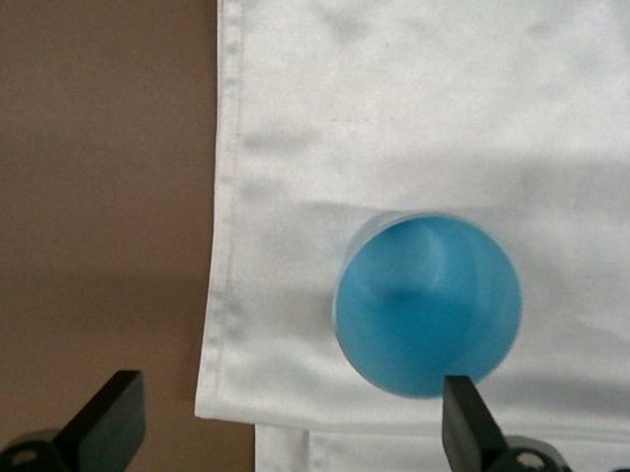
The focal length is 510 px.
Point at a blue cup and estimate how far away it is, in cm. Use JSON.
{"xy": [429, 303], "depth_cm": 27.9}
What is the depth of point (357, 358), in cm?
21.5
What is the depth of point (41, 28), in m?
0.272
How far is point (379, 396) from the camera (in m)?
0.283
